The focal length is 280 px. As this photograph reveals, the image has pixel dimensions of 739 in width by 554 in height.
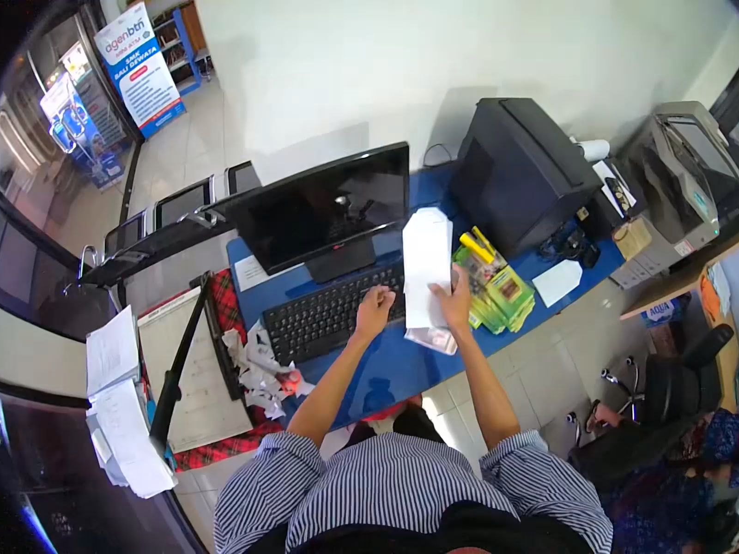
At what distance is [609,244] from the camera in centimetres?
75.6

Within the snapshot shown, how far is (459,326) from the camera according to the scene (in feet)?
1.61

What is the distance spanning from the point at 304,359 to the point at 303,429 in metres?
0.29

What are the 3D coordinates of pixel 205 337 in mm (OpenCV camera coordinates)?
(-437, 157, 648)

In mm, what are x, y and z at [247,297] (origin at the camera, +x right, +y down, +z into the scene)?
(-334, 54, 724)

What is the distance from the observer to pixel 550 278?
726 mm

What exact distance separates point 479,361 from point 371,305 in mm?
228

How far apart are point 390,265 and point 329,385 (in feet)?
1.26

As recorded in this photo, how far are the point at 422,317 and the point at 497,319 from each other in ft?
0.67

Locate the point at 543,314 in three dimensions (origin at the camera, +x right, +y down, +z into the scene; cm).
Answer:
(50.5, 10.9, 71.3)

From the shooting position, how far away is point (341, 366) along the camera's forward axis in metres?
0.46

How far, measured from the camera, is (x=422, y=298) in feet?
1.94

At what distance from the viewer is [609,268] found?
755 millimetres

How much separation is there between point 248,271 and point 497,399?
0.67 meters

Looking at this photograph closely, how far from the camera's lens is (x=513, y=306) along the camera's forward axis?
0.62 metres

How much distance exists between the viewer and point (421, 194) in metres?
0.93

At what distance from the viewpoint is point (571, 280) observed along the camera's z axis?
731 millimetres

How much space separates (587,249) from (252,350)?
1064 millimetres
